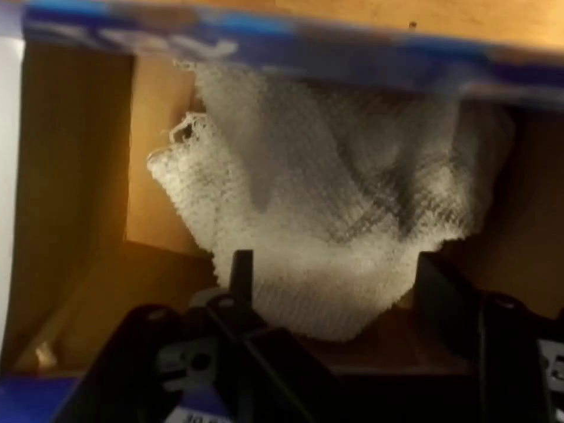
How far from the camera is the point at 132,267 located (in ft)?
0.94

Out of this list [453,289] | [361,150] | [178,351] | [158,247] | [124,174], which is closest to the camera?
[178,351]

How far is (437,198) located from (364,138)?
4.9 cm

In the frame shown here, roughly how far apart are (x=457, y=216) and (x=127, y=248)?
219 mm

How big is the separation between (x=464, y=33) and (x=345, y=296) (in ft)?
0.56

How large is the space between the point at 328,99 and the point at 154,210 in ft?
0.51

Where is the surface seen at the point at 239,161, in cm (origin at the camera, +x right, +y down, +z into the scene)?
(-2.3, -2.7, 23.5)

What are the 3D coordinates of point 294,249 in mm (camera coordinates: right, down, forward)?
(6, 22, 241)

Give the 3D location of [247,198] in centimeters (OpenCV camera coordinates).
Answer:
(-2.0, -0.7, 23.9)

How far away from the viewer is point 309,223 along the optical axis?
23.5cm

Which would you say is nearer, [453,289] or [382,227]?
[453,289]

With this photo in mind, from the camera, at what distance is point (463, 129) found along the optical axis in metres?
0.23

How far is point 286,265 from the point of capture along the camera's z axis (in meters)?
0.24

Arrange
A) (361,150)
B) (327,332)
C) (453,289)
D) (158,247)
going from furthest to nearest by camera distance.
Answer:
1. (158,247)
2. (327,332)
3. (361,150)
4. (453,289)

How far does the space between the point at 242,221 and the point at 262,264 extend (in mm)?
27

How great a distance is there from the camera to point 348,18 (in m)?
0.27

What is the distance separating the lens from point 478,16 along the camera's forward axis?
0.850ft

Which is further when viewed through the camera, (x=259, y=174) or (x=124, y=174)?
(x=124, y=174)

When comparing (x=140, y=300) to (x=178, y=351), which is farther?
(x=140, y=300)

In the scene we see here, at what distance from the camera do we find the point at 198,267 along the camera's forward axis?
305 millimetres

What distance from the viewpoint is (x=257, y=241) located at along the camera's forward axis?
0.794ft

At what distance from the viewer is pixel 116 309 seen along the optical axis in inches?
9.73
